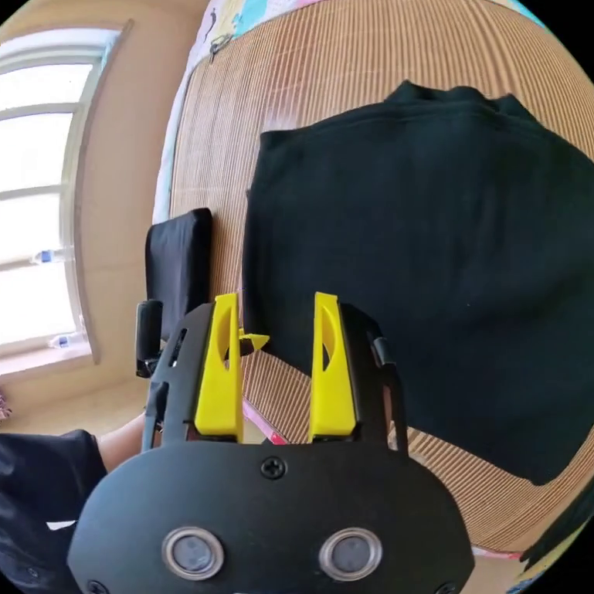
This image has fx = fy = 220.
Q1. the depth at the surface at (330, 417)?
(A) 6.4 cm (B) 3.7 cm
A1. A

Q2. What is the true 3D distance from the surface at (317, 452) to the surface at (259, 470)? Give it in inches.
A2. 0.6 in.

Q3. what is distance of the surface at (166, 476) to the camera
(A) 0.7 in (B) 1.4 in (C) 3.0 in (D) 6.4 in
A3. B

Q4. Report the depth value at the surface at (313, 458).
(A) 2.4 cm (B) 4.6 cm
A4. B

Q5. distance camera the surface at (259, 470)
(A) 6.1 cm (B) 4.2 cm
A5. B

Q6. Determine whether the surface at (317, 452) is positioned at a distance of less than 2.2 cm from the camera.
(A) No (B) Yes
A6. A

